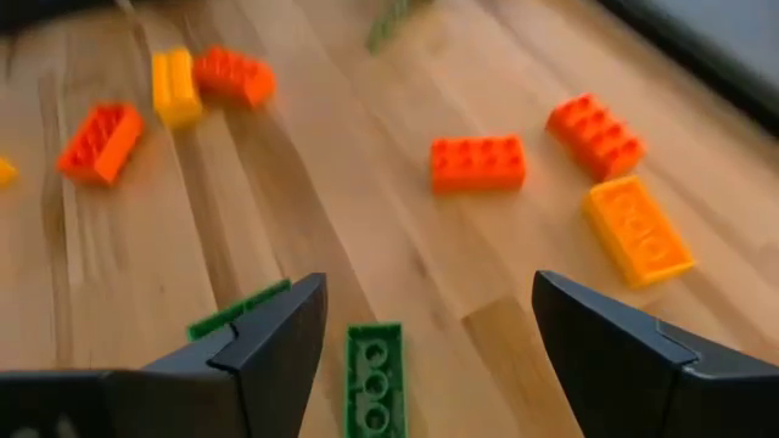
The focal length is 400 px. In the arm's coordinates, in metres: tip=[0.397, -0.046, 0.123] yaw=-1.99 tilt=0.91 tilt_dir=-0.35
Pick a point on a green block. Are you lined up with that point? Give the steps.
Green block: at (374, 413)
Spot straight below the gripper: (435, 376)
Error right in the picture ≈ -0.033 m
Error up in the picture ≈ -0.020 m
Picture right, in the arm's axes = (cos(yaw), sin(yaw)) = (cos(-1.99), sin(-1.99)) = (-0.407, -0.913)
Picture up, in the arm's axes = (-sin(yaw), cos(yaw)) = (0.913, -0.407)
Move = error right · picture right + error up · picture up = -0.033 · (-0.407, -0.913) + (-0.020) · (0.913, -0.407) = (-0.005, 0.038) m
Goal = tip + move = (0.397, -0.046) + (-0.005, 0.038) = (0.392, -0.008) m
Distance to move = √((-0.005)² + 0.038²) = 0.038 m
Lined up (within 0.02 m)? 0.038 ≥ 0.02, so no
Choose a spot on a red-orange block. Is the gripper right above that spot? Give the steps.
Red-orange block: at (475, 163)
Spot straight below the gripper: (435, 376)
Error right in the picture ≈ 0.033 m
Error up in the picture ≈ 0.134 m
Picture right, in the arm's axes = (cos(yaw), sin(yaw)) = (cos(-1.99), sin(-1.99)) = (-0.407, -0.913)
Picture up, in the arm's axes = (-sin(yaw), cos(yaw)) = (0.913, -0.407)
Move = error right · picture right + error up · picture up = 0.033 · (-0.407, -0.913) + 0.134 · (0.913, -0.407) = (0.109, -0.085) m
Goal = tip + move = (0.397, -0.046) + (0.109, -0.085) = (0.506, -0.131) m
Distance to move = √(0.109² + (-0.085)²) = 0.138 m
Lined up (within 0.02 m)? 0.138 ≥ 0.02, so no
